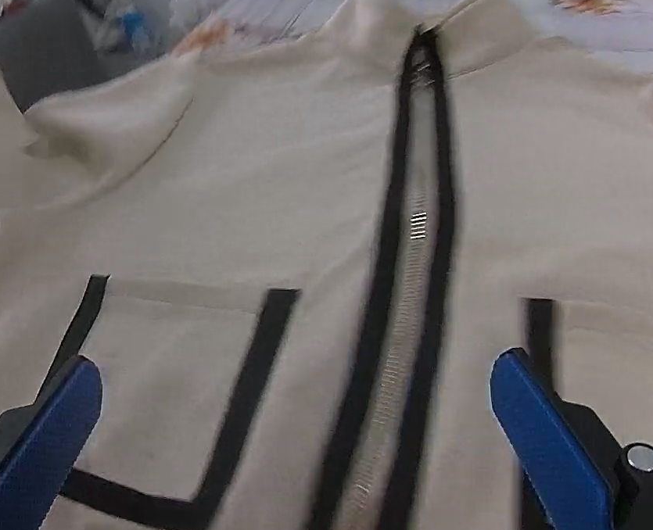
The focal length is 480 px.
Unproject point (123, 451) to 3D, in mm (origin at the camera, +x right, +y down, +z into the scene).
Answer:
(-89, 86, 192)

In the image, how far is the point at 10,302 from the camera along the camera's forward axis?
247mm

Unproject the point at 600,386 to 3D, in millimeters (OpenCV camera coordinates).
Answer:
(123, 56, 186)

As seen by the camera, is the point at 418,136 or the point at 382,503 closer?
the point at 382,503

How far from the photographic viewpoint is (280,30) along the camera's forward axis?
1.520 feet

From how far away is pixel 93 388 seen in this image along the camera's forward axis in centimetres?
10.3

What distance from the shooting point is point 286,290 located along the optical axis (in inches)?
9.50

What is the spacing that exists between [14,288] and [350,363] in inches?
8.09

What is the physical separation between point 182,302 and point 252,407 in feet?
0.241

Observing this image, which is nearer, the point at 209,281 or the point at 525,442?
the point at 525,442

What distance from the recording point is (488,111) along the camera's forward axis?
310 mm

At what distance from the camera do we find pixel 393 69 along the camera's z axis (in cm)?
35.4

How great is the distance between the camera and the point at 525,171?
26.5cm

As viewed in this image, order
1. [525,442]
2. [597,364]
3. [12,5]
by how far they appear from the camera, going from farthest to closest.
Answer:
[12,5] → [597,364] → [525,442]

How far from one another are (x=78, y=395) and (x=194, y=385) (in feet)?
0.399

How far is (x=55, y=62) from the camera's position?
4.110 ft

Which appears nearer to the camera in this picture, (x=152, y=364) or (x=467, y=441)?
(x=467, y=441)

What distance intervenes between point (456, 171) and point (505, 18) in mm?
175

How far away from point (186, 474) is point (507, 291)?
0.169 metres

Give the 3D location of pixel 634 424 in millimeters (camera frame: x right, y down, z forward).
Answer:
(136, 72, 172)

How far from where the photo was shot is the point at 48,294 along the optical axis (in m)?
0.255

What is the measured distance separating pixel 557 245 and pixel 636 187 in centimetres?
7.5

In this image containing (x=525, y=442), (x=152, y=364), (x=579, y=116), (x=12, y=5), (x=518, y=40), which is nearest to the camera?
(x=525, y=442)
